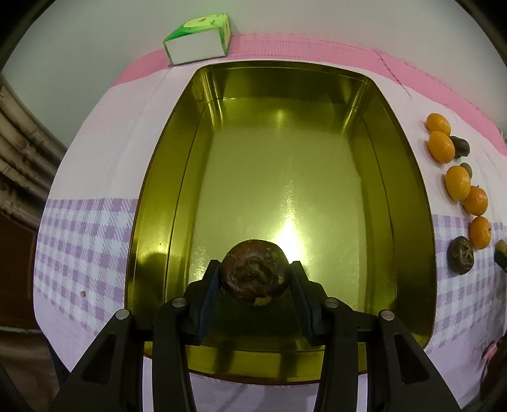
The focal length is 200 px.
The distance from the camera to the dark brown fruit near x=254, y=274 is 10.2 centimetres.
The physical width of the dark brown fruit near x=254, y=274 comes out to 3.9 centimetres.
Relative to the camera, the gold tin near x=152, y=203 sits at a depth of 10.8 centimetres.
